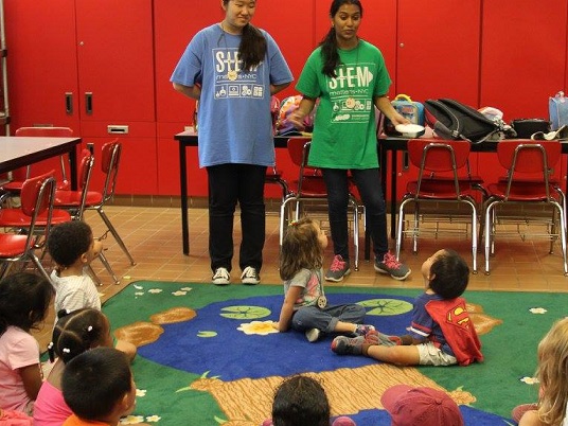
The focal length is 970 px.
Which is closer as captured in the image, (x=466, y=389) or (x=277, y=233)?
(x=466, y=389)

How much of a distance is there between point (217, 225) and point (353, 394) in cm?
217

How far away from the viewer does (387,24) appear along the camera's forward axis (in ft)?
25.5

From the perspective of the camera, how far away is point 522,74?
7690 millimetres

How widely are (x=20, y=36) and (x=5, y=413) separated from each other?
221 inches

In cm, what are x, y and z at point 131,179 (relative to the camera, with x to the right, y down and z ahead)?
(-130, -29, 841)

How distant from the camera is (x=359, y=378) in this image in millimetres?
4130

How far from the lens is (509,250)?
21.8 feet

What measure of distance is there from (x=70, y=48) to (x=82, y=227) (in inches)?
179

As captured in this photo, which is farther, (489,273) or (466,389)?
(489,273)

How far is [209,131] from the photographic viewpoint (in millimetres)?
5708

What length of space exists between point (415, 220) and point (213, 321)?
2061 millimetres

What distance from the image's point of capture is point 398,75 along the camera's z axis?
7.83 meters

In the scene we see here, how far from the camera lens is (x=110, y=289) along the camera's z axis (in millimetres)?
5725

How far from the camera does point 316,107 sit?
6.03 meters

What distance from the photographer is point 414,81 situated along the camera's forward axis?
782cm

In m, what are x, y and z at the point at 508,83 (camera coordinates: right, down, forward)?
(1.79, -1.04, 7.71)

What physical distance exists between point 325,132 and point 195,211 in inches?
102

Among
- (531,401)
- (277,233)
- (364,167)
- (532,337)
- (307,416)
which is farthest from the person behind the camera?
(277,233)

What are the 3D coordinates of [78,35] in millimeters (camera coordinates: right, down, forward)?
(-1711, -1483, 8215)

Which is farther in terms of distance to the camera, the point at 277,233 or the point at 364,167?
the point at 277,233

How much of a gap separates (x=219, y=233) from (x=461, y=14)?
3049 mm

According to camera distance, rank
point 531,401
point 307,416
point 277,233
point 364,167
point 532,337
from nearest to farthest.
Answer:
point 307,416 → point 531,401 → point 532,337 → point 364,167 → point 277,233
